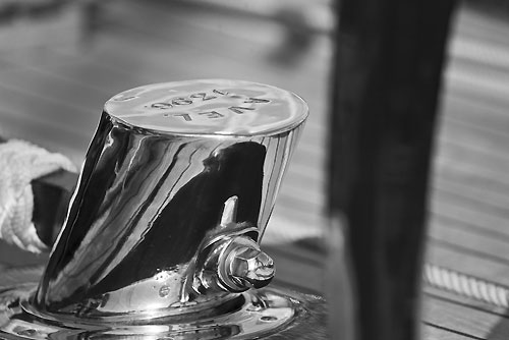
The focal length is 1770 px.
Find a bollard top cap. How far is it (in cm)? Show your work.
Location: (210, 108)
Edge pixels: (106, 106), (307, 110)
Size in the image = sqrt((307 - 106)^2 + (110 - 106)^2) = 201 px
Actual size ≈ 11.2 cm
Distance = focal length * actual size / size in the image = 1770 * 11.2 / 201 = 98.6 cm
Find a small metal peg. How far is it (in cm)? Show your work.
Location: (247, 267)
Edge pixels: (223, 267), (274, 267)
Size in the image = 274 - 223 = 51 px
Actual size ≈ 2.7 cm
Distance = focal length * actual size / size in the image = 1770 * 2.7 / 51 = 93.7 cm
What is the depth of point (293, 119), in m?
0.975
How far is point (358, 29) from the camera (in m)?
0.608
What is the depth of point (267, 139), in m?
0.952
